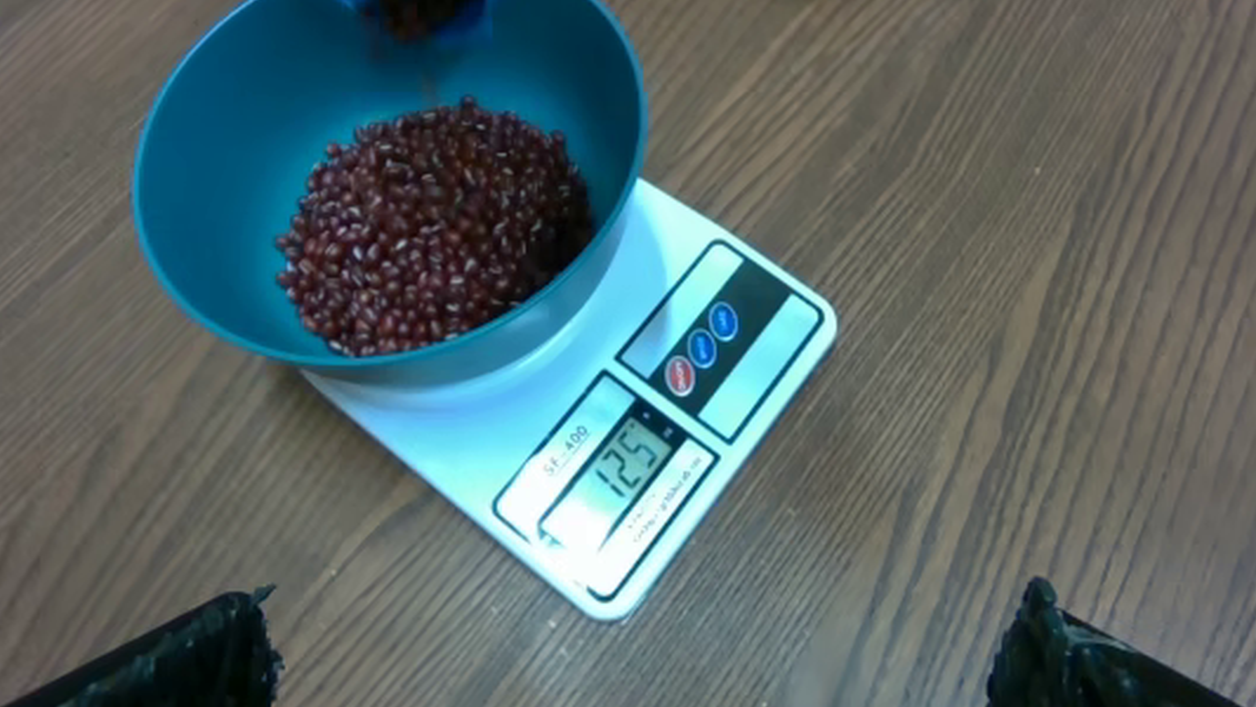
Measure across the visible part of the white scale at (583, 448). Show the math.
True size ≈ 15.0 cm
Opposite edges: (460, 504), (698, 215)
Apparent size = sqrt((698 - 460)^2 + (504 - 215)^2) = 374 px
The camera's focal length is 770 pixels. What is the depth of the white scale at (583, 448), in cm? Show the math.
Depth = focal length * true size / apparent size = 770 * 15.0 / 374 = 30.9 cm
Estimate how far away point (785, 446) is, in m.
0.302
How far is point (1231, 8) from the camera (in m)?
0.376
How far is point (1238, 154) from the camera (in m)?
0.342
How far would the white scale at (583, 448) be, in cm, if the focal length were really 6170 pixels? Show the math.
Depth = focal length * true size / apparent size = 6170 * 15.0 / 374 = 247.5 cm
